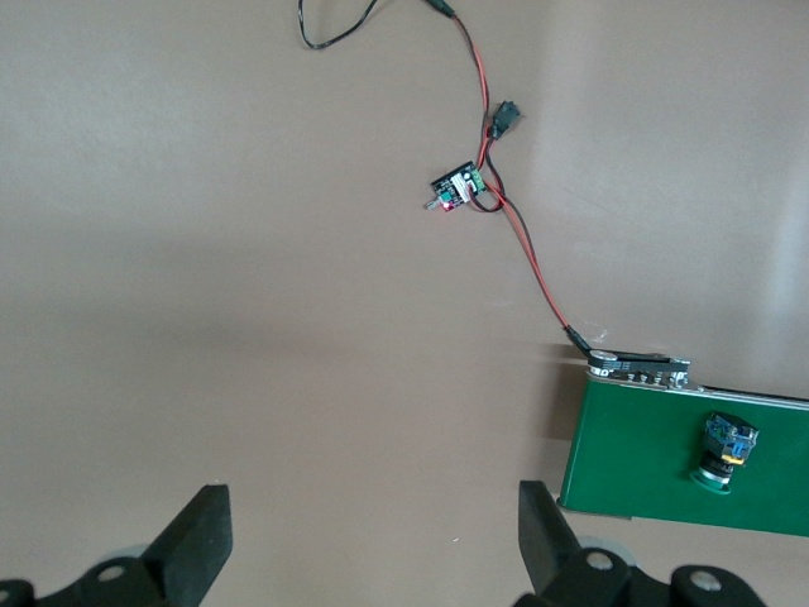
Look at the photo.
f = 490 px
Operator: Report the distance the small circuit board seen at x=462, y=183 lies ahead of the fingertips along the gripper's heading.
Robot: around 14.5 in
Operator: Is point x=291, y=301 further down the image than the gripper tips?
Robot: no
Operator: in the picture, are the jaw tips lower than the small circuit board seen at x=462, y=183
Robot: yes
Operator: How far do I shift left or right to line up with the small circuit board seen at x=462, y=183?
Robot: 2.6 in right
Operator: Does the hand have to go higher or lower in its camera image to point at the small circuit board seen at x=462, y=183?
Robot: up
